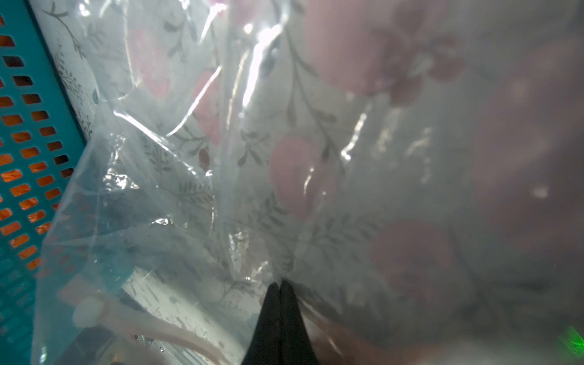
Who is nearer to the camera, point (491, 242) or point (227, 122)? point (491, 242)
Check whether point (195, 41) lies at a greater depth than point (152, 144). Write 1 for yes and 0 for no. 0
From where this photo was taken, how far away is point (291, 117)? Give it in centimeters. 6.3
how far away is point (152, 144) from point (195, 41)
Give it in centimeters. 6.2
